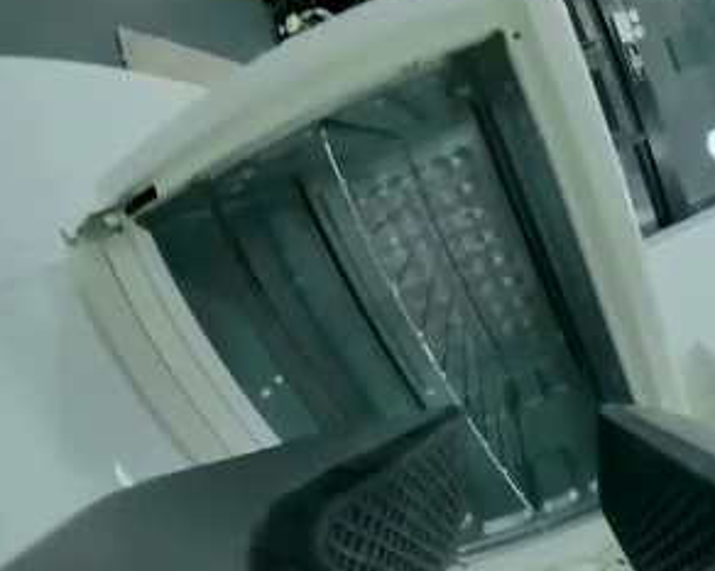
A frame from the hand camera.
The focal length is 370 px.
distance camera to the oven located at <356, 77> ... 0.5 ft
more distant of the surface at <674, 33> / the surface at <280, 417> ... The surface at <674, 33>
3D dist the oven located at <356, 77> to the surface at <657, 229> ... 11.5 ft
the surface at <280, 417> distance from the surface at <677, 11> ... 12.6 ft
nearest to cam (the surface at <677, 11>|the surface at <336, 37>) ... The surface at <336, 37>
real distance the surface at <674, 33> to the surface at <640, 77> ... 1.9 ft
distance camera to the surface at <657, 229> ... 8.1 ft
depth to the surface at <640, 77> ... 6.8 ft
